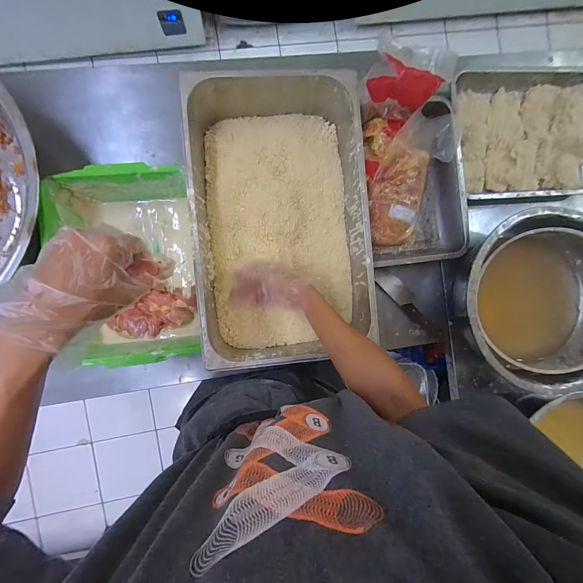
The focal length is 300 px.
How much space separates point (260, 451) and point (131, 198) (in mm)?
578

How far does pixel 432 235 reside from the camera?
0.694 metres

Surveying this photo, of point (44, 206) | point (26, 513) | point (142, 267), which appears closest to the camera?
point (142, 267)

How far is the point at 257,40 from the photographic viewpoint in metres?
1.639

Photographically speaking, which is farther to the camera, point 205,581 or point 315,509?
point 315,509

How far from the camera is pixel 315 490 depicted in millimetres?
251

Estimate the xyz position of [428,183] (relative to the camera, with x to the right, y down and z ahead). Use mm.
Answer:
(326, -257, 709)

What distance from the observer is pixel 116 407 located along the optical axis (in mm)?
1631

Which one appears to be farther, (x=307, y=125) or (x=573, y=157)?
(x=573, y=157)

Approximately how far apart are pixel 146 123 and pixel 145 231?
9.75 inches

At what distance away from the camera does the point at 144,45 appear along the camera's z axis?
6.600 ft

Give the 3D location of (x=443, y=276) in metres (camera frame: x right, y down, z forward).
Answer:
(0.343, -0.034, 0.669)

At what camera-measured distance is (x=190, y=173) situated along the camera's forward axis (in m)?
0.531

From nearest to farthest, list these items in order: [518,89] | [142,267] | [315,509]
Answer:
[315,509], [142,267], [518,89]

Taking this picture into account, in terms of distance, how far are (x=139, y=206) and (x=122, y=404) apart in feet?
4.719

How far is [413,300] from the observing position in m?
0.714

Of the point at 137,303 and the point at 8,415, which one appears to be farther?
the point at 137,303

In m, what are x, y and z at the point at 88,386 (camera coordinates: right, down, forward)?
(-0.447, 0.208, 0.646)

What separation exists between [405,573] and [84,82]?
36.54 inches

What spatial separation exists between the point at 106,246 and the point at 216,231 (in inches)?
13.53

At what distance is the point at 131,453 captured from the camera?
1.654 metres

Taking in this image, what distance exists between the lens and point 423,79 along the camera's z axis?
601 mm

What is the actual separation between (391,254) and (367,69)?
38.5cm
